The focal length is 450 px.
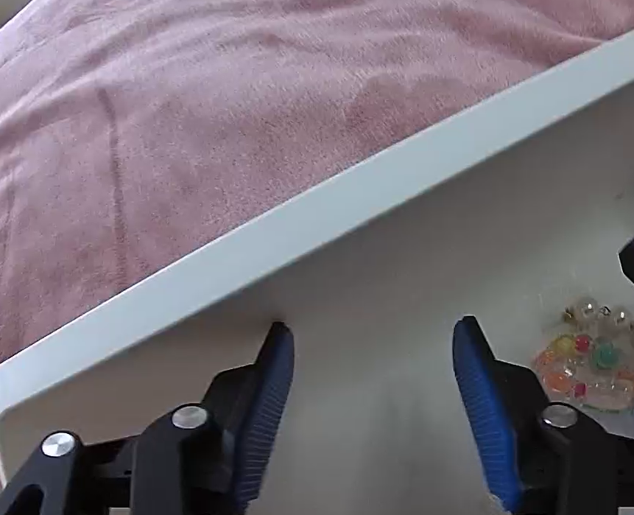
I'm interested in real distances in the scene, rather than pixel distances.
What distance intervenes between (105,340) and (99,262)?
0.514 ft

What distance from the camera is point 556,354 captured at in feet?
0.532

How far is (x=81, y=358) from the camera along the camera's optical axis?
0.104 meters

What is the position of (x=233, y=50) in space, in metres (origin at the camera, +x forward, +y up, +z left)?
(0.277, 0.136, 0.059)

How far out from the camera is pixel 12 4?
1.041m

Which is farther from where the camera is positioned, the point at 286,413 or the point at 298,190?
the point at 298,190

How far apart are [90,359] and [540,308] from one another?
16.7 centimetres

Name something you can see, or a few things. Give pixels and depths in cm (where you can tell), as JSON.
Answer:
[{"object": "bracelet", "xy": [615, 374]}, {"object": "white box", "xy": [291, 227], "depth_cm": 10.1}]

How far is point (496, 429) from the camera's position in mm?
80

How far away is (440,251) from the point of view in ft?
0.425

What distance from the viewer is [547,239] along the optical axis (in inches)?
6.71

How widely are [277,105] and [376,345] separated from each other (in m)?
0.143

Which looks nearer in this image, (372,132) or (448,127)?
(448,127)

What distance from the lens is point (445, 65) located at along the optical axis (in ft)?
0.746

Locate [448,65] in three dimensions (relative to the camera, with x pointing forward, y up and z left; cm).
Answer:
(22.7, 10.6, -7.2)

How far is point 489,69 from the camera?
219 mm

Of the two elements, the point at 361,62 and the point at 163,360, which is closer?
the point at 163,360

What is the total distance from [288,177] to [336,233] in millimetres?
133
